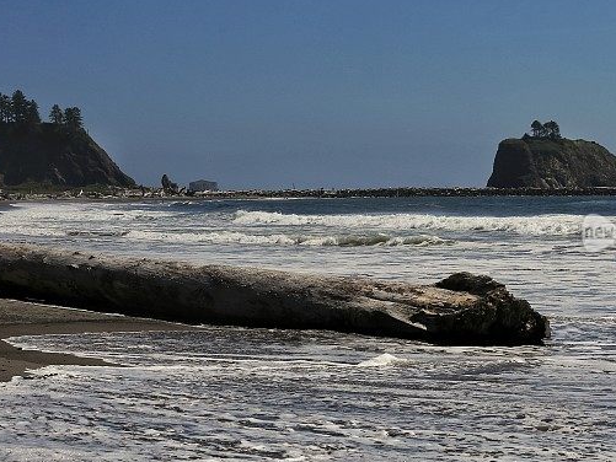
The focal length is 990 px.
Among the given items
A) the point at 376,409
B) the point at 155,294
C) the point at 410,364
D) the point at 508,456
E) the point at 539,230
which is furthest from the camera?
the point at 539,230

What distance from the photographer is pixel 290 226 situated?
124 feet

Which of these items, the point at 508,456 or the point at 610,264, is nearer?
the point at 508,456

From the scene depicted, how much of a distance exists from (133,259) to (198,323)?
117 cm

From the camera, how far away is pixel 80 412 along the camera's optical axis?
5237 mm

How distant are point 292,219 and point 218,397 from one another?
3900 cm

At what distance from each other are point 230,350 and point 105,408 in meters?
2.49

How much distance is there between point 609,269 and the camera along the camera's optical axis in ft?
49.1

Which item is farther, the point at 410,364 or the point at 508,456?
the point at 410,364

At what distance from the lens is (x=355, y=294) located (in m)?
8.73

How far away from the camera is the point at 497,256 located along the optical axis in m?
18.9

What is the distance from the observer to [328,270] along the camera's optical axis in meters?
14.9

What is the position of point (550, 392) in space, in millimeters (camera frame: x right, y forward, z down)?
(1454, 5857, 971)

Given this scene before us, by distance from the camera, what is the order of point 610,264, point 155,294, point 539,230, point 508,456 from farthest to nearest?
point 539,230, point 610,264, point 155,294, point 508,456

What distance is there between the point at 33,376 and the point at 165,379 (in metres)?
0.83

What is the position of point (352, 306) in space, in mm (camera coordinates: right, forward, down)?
(389, 8655, 664)

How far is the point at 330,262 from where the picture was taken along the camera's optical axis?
56.0 feet

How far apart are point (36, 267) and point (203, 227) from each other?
26.0 m

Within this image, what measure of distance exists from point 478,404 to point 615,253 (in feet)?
45.5

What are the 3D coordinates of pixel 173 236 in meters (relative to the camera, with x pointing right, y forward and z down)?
(-3.82, 28.46, 0.16)

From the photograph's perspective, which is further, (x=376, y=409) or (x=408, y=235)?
(x=408, y=235)

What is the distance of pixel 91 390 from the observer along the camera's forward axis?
5.92 m

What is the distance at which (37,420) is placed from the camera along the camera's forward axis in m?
5.00
